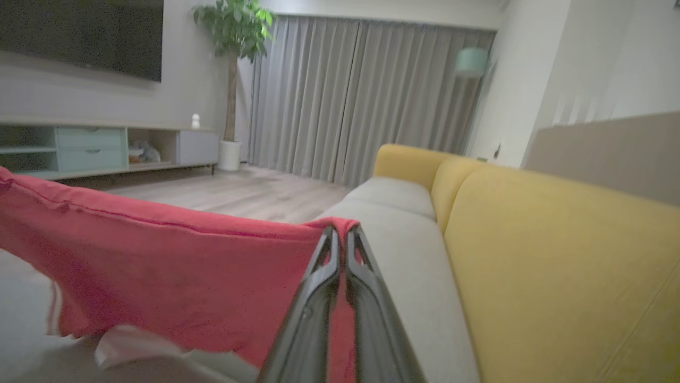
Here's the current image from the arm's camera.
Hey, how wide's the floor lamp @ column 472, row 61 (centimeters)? 29.0 cm
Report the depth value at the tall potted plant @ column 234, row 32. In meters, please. 2.721 m
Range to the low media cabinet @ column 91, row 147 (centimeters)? 175.1 cm
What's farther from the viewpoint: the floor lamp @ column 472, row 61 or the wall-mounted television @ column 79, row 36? the floor lamp
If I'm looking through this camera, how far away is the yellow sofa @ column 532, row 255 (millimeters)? 460 mm
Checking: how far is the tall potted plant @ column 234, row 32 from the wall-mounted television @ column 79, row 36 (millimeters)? 1415 mm
